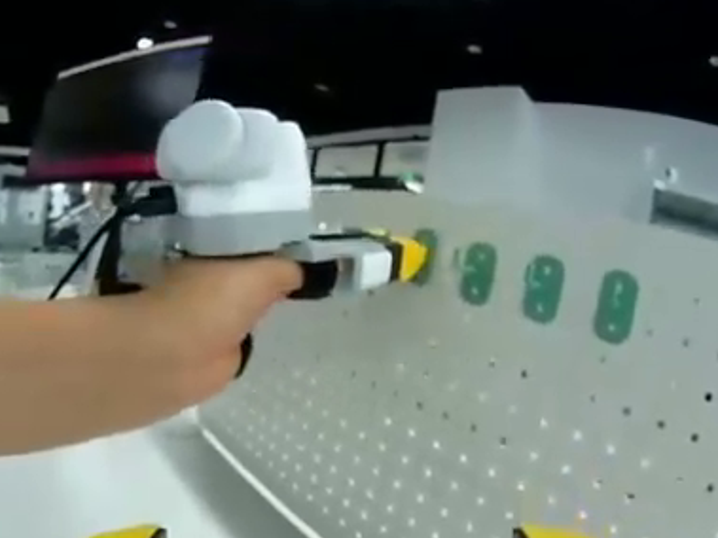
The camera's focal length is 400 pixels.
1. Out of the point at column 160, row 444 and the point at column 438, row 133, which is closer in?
The point at column 160, row 444.
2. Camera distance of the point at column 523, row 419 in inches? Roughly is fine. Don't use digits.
Ten inches.
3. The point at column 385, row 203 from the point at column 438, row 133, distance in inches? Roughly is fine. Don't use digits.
One hundred fifteen inches.
